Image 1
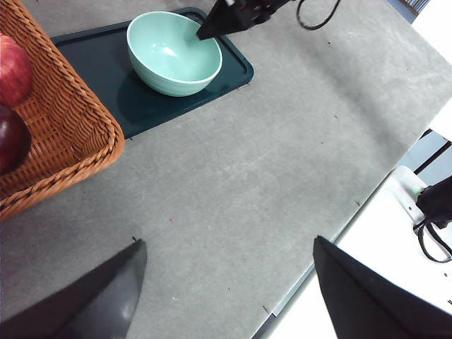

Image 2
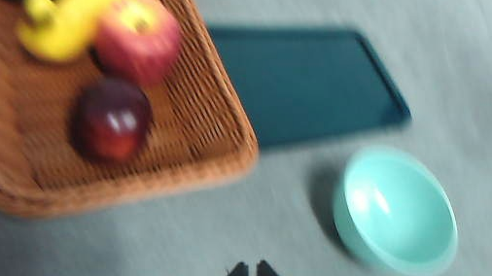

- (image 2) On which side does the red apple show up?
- left
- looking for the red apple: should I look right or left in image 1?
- left
